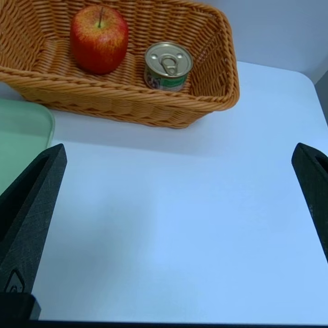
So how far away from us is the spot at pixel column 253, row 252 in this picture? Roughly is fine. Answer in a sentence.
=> Along the camera's viewing axis, the spot at pixel column 253, row 252 is 34 cm out.
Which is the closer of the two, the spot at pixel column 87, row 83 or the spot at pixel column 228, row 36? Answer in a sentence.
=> Between the spot at pixel column 87, row 83 and the spot at pixel column 228, row 36, the one more in the foreground is the spot at pixel column 87, row 83.
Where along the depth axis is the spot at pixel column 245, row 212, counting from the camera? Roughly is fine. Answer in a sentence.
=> The spot at pixel column 245, row 212 is at a depth of 37 cm.
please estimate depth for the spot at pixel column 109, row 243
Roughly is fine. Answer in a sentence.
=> The spot at pixel column 109, row 243 appears at a camera distance of 31 cm.
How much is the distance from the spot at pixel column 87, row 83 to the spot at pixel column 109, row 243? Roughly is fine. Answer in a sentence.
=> A string stretched from the spot at pixel column 87, row 83 to the spot at pixel column 109, row 243 would measure 17 cm.
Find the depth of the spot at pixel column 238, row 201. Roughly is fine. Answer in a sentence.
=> The camera is separated from the spot at pixel column 238, row 201 by 37 cm.
